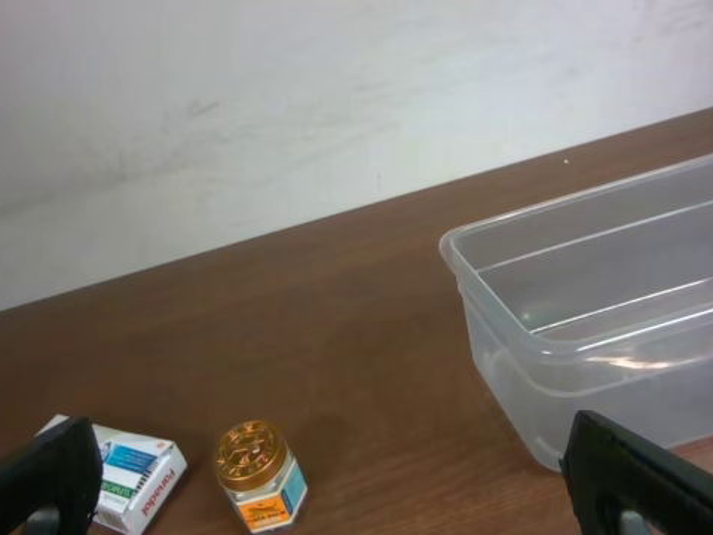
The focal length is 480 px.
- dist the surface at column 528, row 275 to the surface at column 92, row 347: 42 cm.
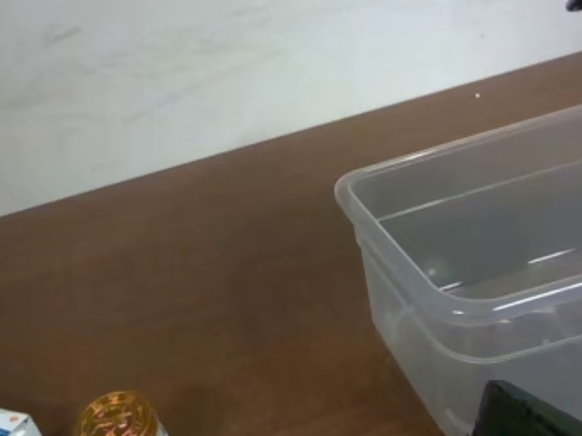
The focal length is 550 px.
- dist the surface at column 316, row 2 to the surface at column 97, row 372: 43 cm.
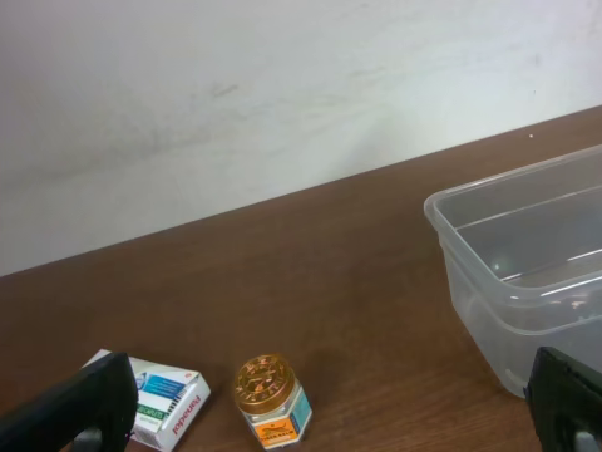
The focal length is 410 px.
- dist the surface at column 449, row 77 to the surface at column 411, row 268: 33 cm.
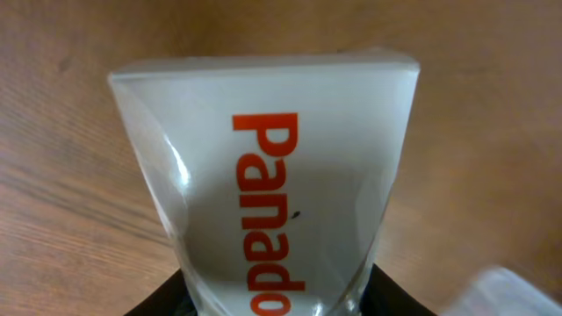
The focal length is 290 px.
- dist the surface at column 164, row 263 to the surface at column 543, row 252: 35 cm.
